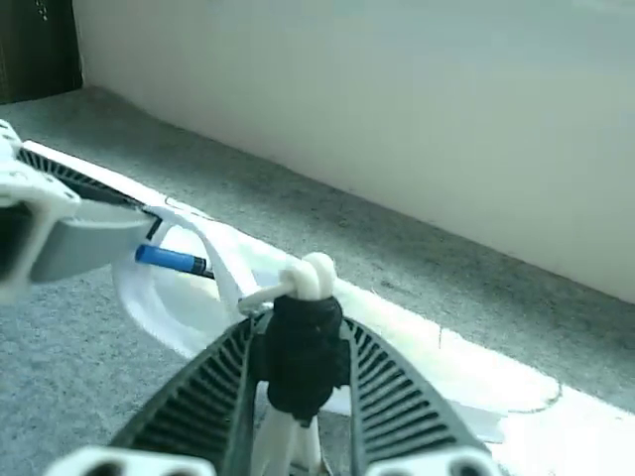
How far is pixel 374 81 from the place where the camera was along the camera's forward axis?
457 millimetres

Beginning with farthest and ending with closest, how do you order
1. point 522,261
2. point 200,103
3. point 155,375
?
1. point 200,103
2. point 522,261
3. point 155,375

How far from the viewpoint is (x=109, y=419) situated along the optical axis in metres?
0.254

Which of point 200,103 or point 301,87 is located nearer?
point 301,87

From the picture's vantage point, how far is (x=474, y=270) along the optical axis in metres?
0.437

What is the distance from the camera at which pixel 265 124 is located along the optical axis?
1.790ft

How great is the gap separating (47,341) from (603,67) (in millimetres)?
458

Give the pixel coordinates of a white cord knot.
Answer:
(309, 277)

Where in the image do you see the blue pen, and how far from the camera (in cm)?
(168,260), 19.2 cm

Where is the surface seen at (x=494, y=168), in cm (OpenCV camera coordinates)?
(16.2, -6.9, 44.0)

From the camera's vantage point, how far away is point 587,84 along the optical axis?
371mm

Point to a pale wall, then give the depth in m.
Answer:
(447,110), 0.435 m

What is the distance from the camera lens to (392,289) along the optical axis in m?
0.392

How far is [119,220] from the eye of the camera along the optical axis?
18.6 cm

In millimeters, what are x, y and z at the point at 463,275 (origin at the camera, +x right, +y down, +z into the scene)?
(128, 35, 427)

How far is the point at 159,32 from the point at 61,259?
0.514m

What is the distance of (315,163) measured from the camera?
536mm

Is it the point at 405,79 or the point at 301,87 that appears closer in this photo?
the point at 405,79

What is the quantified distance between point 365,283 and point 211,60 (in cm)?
34.1

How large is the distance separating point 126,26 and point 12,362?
47.1cm
